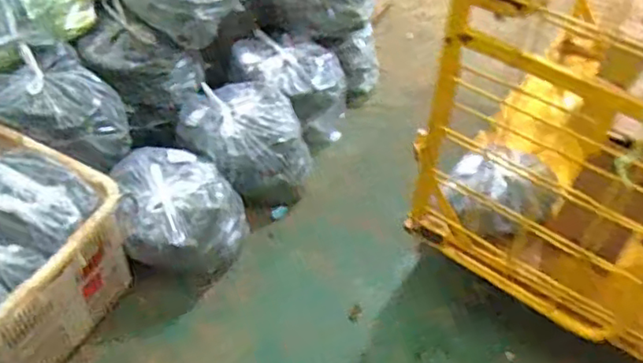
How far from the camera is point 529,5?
0.941 m

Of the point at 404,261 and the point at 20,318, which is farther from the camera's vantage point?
the point at 404,261

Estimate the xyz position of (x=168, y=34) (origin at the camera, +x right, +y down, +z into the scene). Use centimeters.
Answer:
(-41.6, -39.9, 166.0)

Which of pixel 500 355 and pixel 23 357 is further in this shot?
pixel 500 355

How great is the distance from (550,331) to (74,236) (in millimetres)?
1121

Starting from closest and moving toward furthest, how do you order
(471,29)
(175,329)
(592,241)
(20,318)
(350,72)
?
(471,29) → (20,318) → (592,241) → (175,329) → (350,72)

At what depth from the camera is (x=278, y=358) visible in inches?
56.72

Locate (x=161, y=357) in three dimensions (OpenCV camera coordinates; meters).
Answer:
(-0.380, 0.418, 1.450)

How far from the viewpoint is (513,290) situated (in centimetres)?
132.1

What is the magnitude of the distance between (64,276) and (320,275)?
1.987ft

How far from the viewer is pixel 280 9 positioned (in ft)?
6.047

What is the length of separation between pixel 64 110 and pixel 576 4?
4.727 feet

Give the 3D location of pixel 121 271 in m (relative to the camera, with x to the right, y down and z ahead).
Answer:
(-0.518, 0.234, 1.585)

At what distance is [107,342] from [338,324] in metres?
0.557

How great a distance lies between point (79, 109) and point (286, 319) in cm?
74.0

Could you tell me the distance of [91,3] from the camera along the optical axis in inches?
65.78

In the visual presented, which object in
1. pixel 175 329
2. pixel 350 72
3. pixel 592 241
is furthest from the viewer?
pixel 350 72

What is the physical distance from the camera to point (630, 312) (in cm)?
126.1

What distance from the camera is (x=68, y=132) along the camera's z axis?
1.540 m

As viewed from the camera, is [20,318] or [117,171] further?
[117,171]

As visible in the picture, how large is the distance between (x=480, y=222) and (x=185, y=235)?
0.683 metres

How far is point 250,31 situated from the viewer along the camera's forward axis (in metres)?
1.851

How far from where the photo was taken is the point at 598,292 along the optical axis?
1.277 metres
